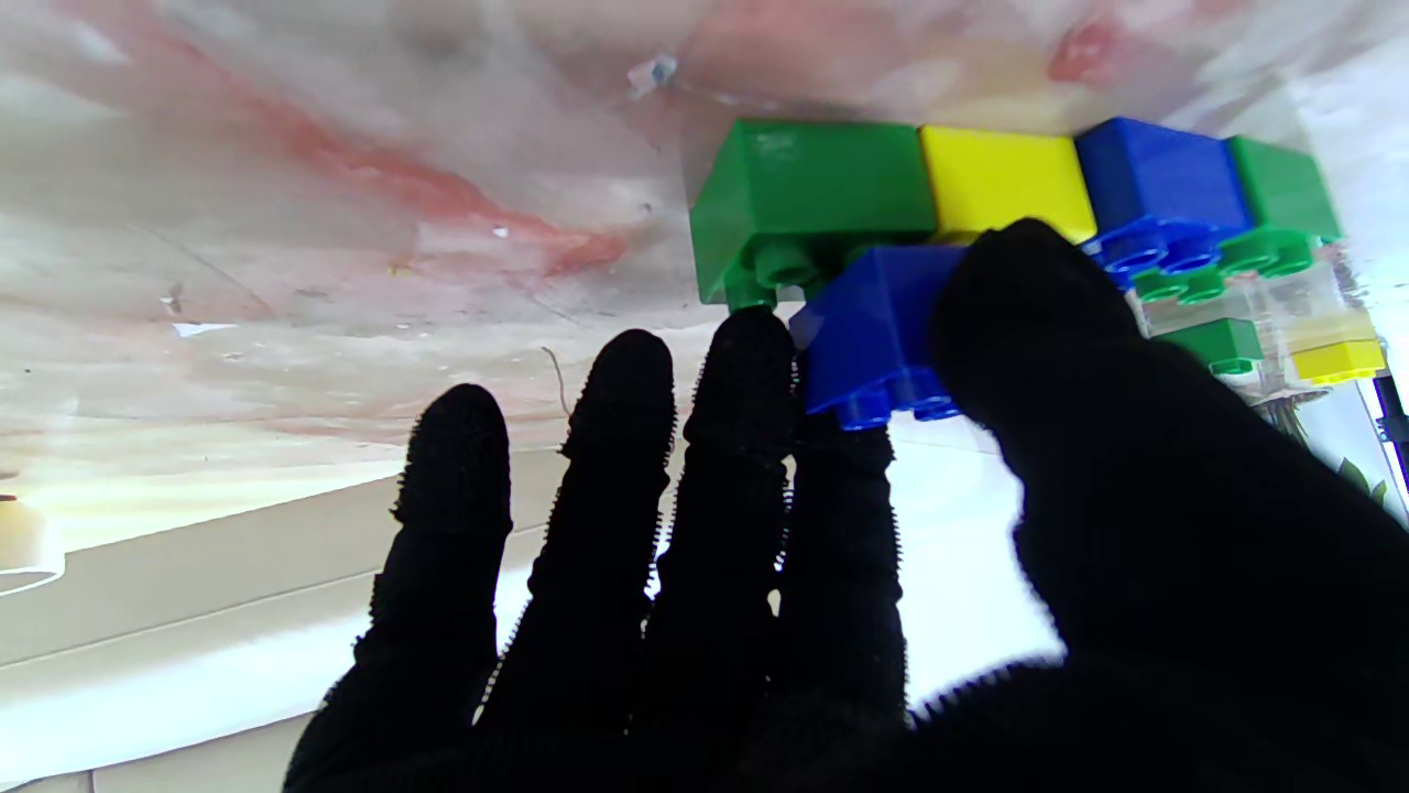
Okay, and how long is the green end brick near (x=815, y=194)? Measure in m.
0.042 m
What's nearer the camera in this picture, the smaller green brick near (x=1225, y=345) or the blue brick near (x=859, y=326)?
the blue brick
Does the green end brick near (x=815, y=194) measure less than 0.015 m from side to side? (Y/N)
N
